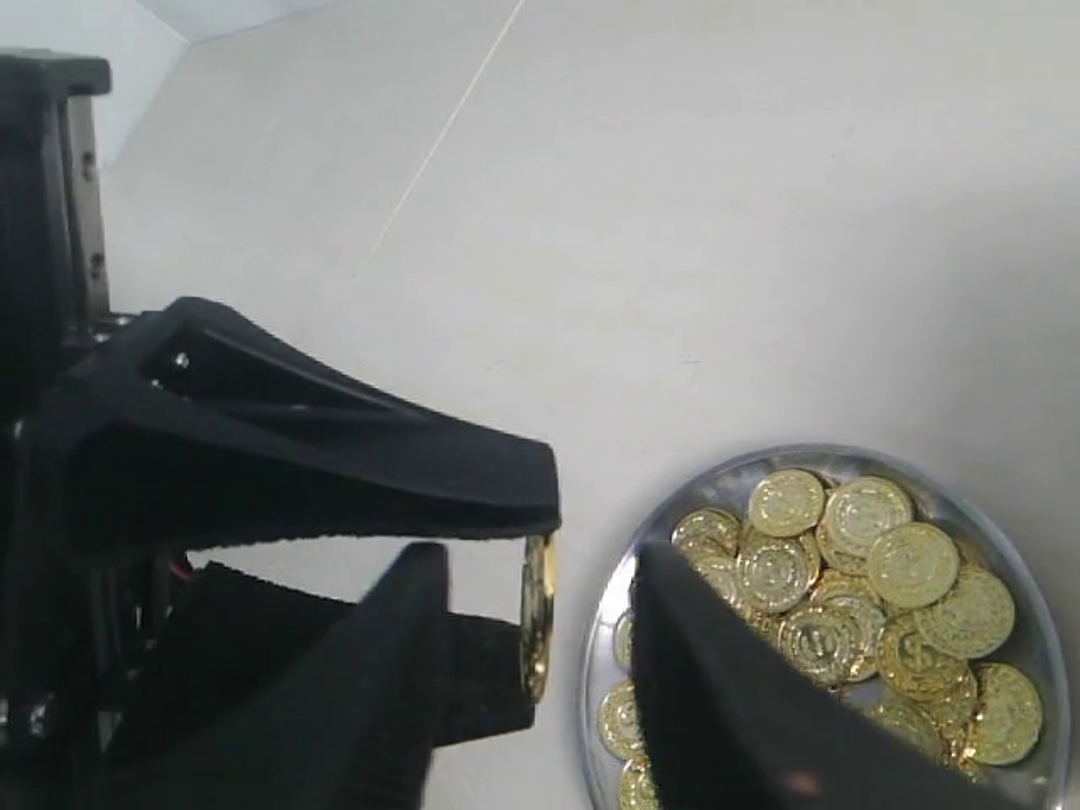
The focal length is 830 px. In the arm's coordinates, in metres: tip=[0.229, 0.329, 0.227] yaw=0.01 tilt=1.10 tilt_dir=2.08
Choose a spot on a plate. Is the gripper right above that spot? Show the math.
Plate: at (1040, 645)
Where the gripper would land: (1026, 756)
Error right in the image ~ 0.012 m
Error up in the image ~ 0.035 m
Image right, in the arm's axes = (cos(yaw), sin(yaw)) = (cos(0.01), sin(0.01)) = (1.000, 0.010)
Image up, in the arm's axes = (-sin(yaw), cos(yaw)) = (-0.010, 1.000)
Move = error right * image right + error up * image up = 0.012 * (1.000, 0.010) + 0.035 * (-0.010, 1.000) = (0.012, 0.035) m
Goal = tip + move = (0.229, 0.329) + (0.012, 0.035) = (0.241, 0.364) m
Distance to move = sqrt(0.012**2 + 0.035**2) = 0.037 m
Lined up (within 0.02 m)? 0.037 >= 0.02, so no
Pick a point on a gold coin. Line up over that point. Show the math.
Gold coin: at (913, 564)
Where the gripper would land: (1026, 756)
Error right in the image ~ -0.021 m
Error up in the image ~ 0.070 m
Image right, in the arm's axes = (cos(yaw), sin(yaw)) = (cos(0.01), sin(0.01)) = (1.000, 0.010)
Image up, in the arm's axes = (-sin(yaw), cos(yaw)) = (-0.010, 1.000)
Move = error right * image right + error up * image up = -0.021 * (1.000, 0.010) + 0.070 * (-0.010, 1.000) = (-0.022, 0.070) m
Goal = tip + move = (0.229, 0.329) + (-0.022, 0.070) = (0.207, 0.399) m
Distance to move = sqrt((-0.022)**2 + 0.070**2) = 0.073 m
Lined up already (within 0.02 m)? 0.073 >= 0.02, so no
